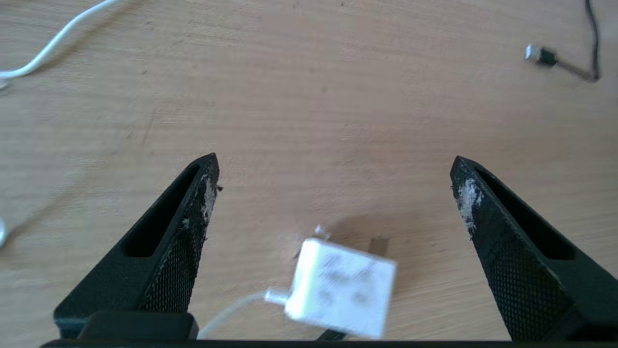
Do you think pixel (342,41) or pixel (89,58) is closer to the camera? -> pixel (89,58)
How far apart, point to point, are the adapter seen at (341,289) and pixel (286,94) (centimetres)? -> approximately 13.3 cm
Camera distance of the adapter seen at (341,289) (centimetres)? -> approximately 17.8 cm
